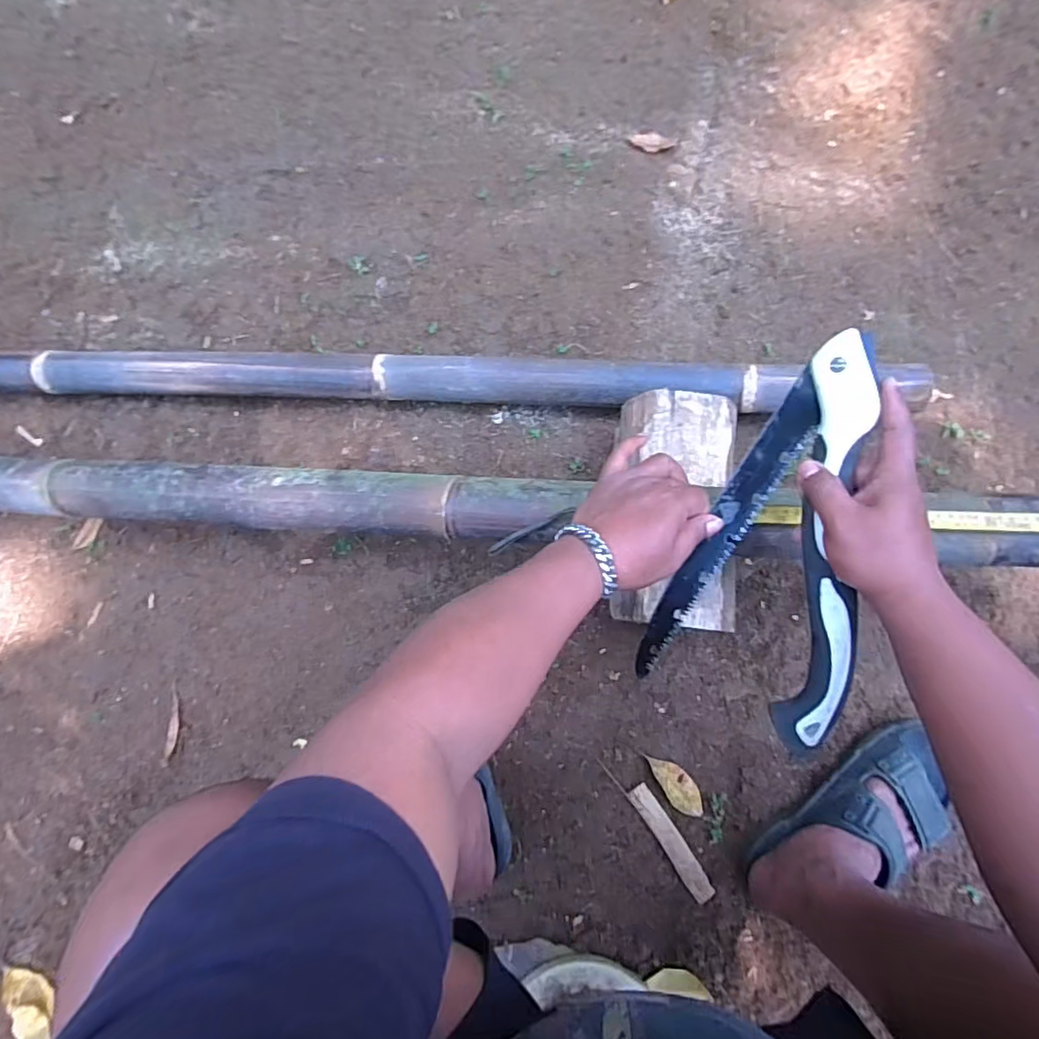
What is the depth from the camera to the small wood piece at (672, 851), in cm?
68.3
